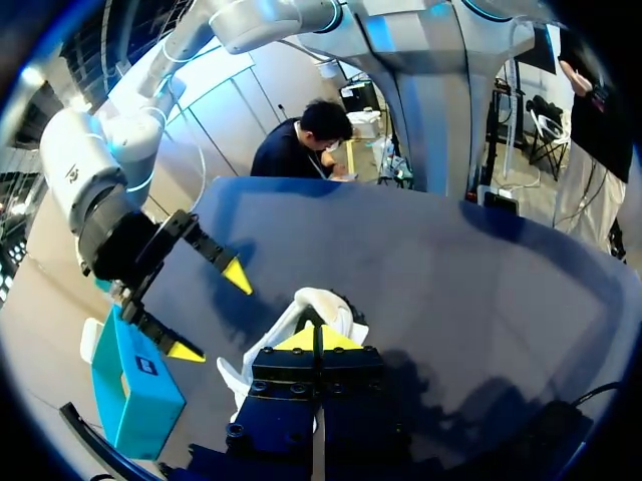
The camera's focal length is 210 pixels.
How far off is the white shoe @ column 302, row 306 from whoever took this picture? 251 mm
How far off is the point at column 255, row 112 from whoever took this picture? 1896 mm
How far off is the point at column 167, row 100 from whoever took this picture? 344 mm
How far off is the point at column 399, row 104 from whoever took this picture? 547 mm
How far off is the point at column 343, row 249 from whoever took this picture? 391 mm
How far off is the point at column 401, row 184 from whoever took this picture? 1023 mm
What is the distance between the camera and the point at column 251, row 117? 1865 mm
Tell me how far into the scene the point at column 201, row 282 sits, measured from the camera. 495 mm
